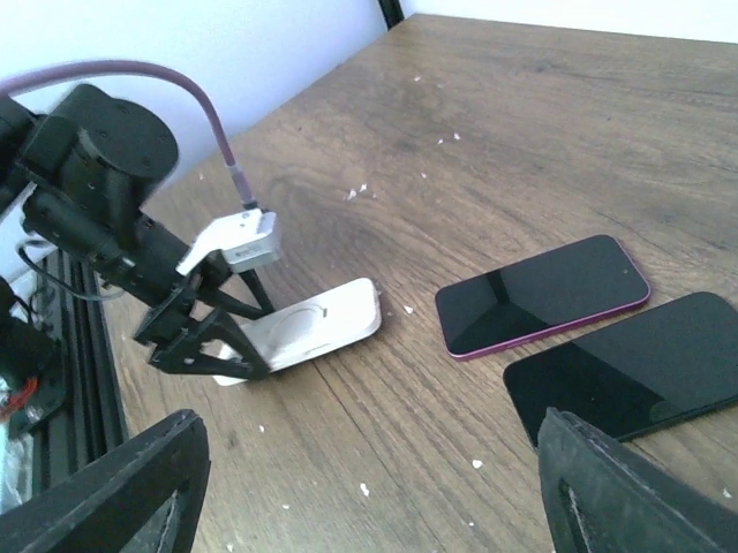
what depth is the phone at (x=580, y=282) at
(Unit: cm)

It's about 33.1 cm away.

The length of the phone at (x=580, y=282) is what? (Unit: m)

I make the phone at (x=580, y=282) about 0.146 m.

